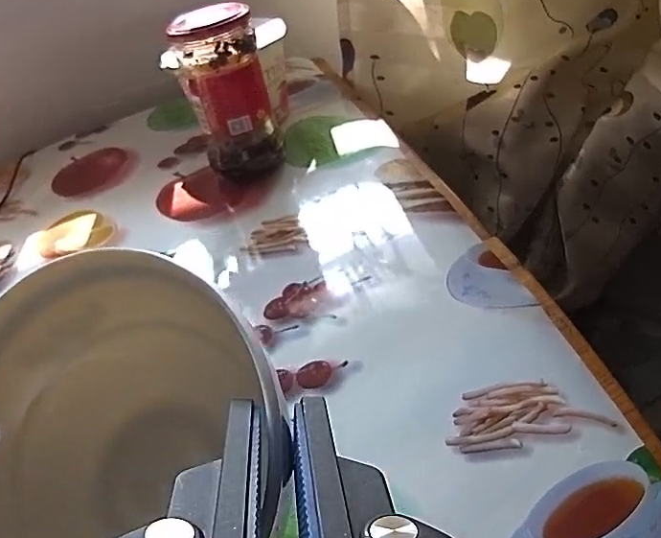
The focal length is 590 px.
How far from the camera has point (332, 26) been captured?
0.664 metres

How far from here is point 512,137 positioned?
1.743 feet

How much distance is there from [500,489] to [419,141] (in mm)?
426

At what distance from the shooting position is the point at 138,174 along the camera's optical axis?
20.48 inches

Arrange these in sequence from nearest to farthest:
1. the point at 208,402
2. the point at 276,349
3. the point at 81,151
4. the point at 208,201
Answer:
the point at 208,402 → the point at 276,349 → the point at 208,201 → the point at 81,151

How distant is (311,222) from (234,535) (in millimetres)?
344

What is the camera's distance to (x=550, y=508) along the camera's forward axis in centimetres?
23.0

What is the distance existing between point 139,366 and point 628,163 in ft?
1.583

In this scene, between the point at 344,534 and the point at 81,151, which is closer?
the point at 344,534

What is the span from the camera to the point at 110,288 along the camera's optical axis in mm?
149

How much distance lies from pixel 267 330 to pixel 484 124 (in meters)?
0.331

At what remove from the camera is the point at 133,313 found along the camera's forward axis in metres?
0.150

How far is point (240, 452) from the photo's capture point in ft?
0.316

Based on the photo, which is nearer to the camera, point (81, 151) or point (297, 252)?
point (297, 252)

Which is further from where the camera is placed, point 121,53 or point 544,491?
point 121,53

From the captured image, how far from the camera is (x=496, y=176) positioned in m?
0.552

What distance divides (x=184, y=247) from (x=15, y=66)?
373 mm

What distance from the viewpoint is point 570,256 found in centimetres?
54.0

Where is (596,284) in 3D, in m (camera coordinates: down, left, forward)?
(0.016, -0.268, 0.551)

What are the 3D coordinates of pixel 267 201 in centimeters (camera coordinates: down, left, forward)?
(-5.1, 4.7, 44.3)

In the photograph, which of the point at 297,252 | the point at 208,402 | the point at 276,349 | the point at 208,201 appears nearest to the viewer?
the point at 208,402

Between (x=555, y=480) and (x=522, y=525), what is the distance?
2.6cm

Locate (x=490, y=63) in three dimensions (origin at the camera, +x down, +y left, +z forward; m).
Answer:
(-0.186, -0.150, 0.504)
